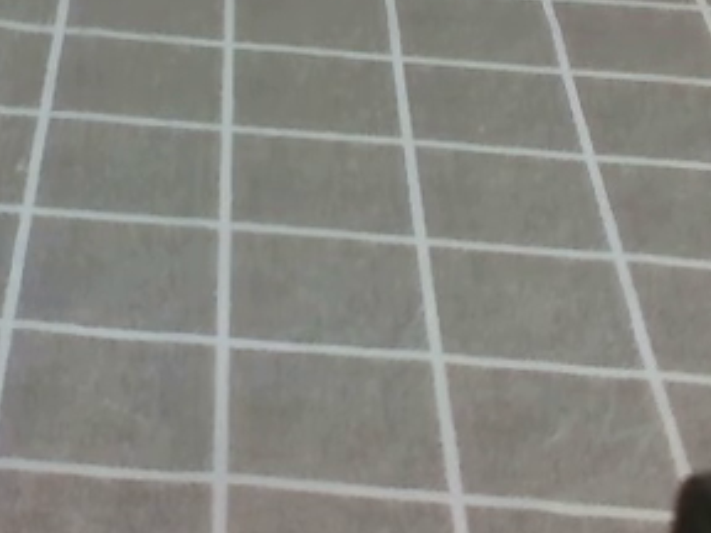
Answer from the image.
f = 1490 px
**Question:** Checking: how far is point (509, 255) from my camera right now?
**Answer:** Roughly 14.9 in from the viewpoint.

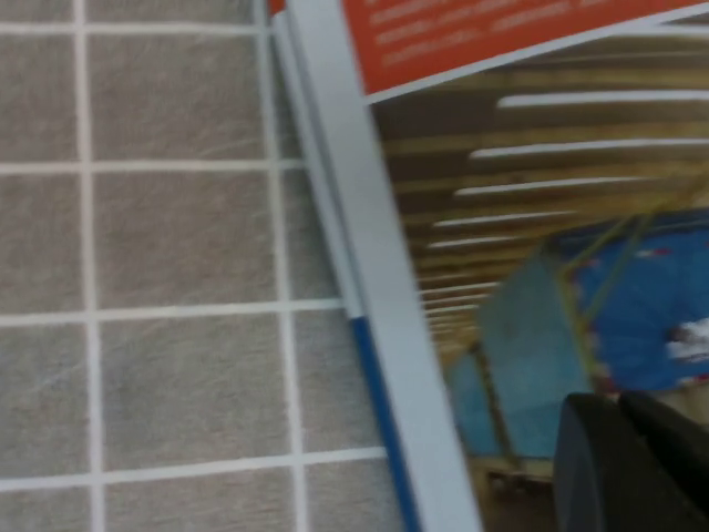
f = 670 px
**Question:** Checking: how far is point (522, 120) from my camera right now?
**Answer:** Roughly 7.0 in from the viewpoint.

